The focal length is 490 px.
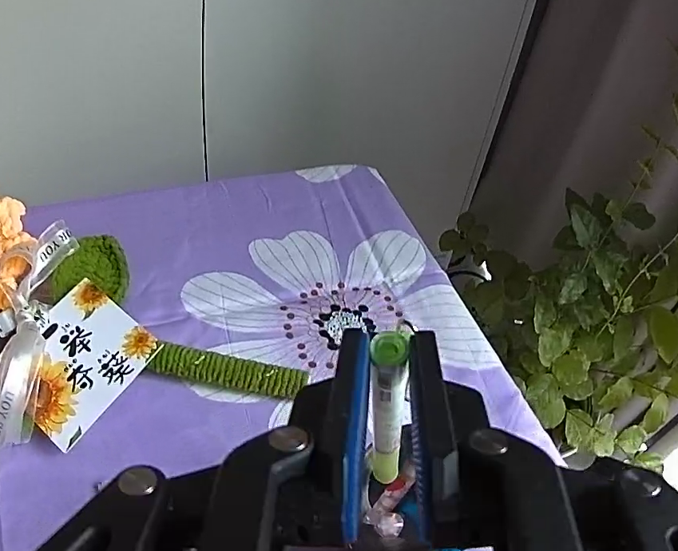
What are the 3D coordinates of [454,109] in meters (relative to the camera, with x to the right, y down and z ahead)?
(0.201, -0.292, 0.809)

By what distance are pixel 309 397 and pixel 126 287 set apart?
1.096 feet

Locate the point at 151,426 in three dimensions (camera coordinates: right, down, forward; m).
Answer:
(-0.133, 0.108, 0.317)

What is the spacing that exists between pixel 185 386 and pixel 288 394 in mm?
77

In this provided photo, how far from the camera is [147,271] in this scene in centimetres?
40.8

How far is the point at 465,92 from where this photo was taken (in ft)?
2.590

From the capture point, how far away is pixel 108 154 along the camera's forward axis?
64.1 centimetres

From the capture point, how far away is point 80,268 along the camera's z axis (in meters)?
0.367

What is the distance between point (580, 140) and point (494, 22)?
0.252 metres

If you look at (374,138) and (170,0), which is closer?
(170,0)

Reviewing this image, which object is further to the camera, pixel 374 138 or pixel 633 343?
pixel 374 138

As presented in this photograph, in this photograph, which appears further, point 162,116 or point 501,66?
point 501,66

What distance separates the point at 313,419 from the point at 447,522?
0.108ft

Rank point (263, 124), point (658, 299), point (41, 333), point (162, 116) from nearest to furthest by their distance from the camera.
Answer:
point (41, 333) < point (658, 299) < point (162, 116) < point (263, 124)

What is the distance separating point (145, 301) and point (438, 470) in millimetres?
359

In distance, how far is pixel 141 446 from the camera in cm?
30.5

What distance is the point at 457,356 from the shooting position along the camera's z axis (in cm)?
38.7

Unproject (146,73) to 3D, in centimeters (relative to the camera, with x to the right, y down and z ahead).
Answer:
(-26.2, -25.8, 57.6)

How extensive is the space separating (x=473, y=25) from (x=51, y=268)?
687 mm

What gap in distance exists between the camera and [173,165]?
0.697m

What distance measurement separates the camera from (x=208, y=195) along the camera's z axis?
0.485 meters

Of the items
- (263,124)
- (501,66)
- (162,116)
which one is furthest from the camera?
(501,66)

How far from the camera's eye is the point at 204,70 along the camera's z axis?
605 millimetres
